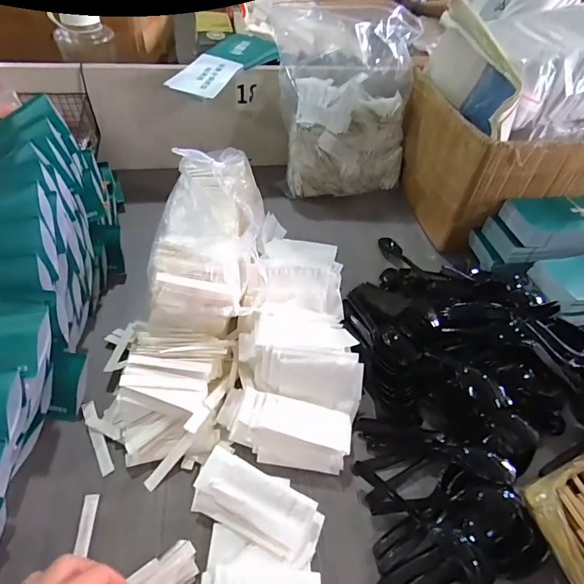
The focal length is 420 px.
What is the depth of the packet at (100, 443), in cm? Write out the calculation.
Opposite edges: (86, 403), (108, 474)
Real span ≈ 8.5 cm
Span in pixels = √((108 − 86)² + (474 − 403)²) = 74 px
Distance = focal length × real span ÷ span in pixels = 420 × 8.5 ÷ 74 = 48.2 cm
